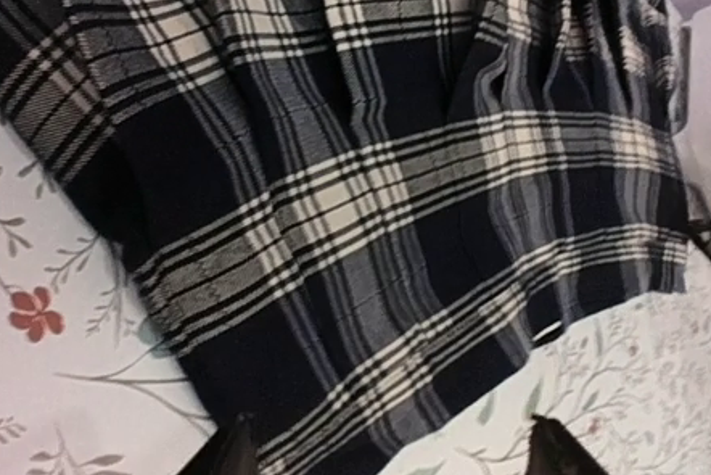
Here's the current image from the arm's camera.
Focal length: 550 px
fingers to the black-and-white plaid garment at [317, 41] forward along the gripper's pointing direction: 166 millimeters
shift to point the fingers at the black-and-white plaid garment: 31 millimeters to the left, then 37 millimeters up
